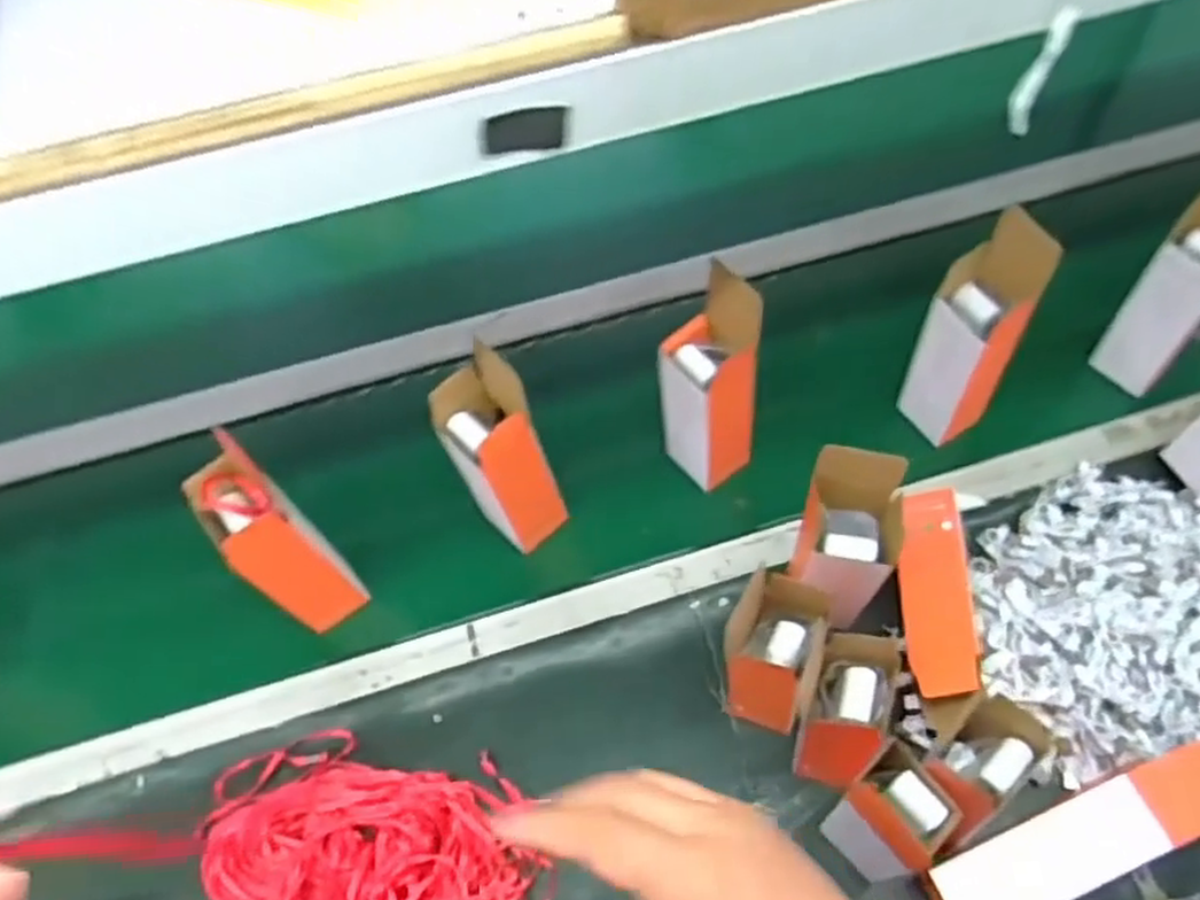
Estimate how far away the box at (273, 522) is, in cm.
74.6
